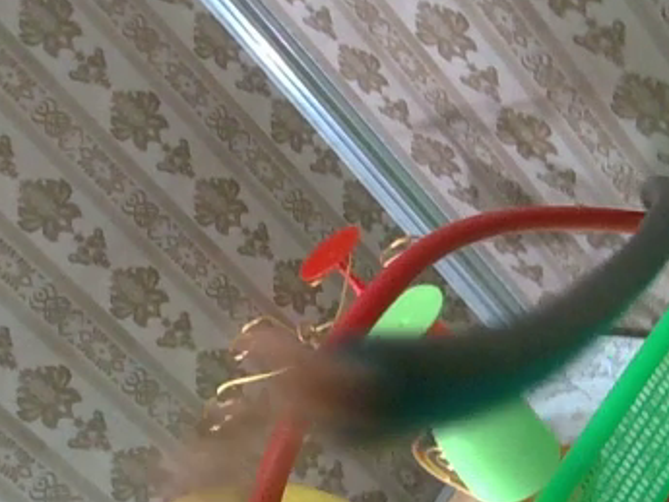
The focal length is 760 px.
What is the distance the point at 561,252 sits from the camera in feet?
2.98

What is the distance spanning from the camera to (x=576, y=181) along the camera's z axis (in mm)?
794

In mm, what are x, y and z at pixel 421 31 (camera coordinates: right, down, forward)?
(84, -216, 755)

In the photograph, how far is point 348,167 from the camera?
3.130 feet

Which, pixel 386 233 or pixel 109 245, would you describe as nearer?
pixel 109 245

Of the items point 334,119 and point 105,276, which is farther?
point 334,119

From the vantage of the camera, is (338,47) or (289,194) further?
(289,194)

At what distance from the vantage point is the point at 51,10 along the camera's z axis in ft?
2.52

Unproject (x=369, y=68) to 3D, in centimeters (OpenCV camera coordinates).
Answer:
(3.7, -20.3, 84.7)

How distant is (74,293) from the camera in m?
0.78

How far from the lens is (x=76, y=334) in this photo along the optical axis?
0.78m

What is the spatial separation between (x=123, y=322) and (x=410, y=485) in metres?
0.43

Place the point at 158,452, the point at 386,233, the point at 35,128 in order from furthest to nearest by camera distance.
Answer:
the point at 386,233
the point at 158,452
the point at 35,128

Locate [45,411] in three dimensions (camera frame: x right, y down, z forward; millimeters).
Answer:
(-299, 167, 759)

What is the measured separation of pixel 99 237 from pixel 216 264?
0.14 m

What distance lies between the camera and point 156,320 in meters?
0.82

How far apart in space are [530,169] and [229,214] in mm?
332

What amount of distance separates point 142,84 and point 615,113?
1.576 ft

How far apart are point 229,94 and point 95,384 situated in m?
0.36

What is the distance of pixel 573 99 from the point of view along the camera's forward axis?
0.71 meters

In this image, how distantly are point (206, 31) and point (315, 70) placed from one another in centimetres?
13.5

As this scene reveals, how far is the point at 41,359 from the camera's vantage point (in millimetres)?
758

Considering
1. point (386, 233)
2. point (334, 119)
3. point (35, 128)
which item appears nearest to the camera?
point (35, 128)
